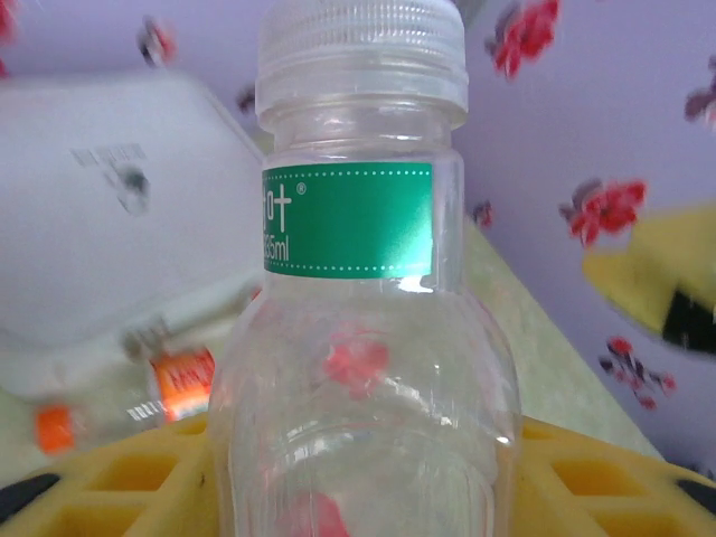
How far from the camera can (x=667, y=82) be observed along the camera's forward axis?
1.739ft

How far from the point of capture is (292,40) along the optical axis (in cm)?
7.0

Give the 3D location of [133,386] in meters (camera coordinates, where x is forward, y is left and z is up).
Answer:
(0.301, 0.155, -0.082)

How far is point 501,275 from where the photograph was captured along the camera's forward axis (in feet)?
2.140

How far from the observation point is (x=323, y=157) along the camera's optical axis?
0.069 m

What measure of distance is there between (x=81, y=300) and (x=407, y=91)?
0.280m

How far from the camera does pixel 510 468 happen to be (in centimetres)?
6.6

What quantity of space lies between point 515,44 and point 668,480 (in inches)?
27.57

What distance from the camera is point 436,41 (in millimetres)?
70

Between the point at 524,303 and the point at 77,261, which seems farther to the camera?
the point at 524,303

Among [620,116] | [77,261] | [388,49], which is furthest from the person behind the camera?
[620,116]

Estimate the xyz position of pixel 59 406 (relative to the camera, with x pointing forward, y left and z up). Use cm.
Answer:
(28.3, 19.4, -9.0)

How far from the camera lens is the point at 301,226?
0.070 metres

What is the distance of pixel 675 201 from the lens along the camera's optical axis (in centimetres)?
56.0

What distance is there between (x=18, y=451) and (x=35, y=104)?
25.5 cm

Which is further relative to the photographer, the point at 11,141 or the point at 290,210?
the point at 11,141

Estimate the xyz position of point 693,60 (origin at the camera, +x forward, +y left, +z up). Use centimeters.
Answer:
(50.9, -39.1, 24.2)

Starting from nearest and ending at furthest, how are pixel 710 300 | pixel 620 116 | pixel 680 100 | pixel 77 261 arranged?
1. pixel 710 300
2. pixel 77 261
3. pixel 680 100
4. pixel 620 116

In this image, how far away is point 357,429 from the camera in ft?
0.208

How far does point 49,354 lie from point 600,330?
69.5 cm

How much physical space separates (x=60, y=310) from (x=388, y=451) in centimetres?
27.6

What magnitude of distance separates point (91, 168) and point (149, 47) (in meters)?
0.178

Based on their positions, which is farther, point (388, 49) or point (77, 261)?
point (77, 261)
